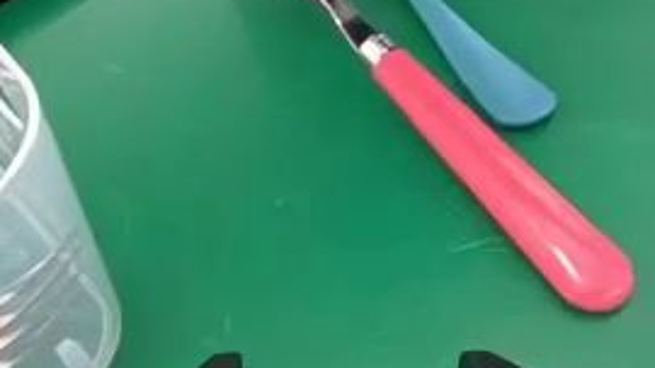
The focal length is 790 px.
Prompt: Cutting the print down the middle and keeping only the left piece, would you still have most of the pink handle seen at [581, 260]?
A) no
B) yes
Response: A)

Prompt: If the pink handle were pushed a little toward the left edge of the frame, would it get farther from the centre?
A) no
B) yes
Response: A)

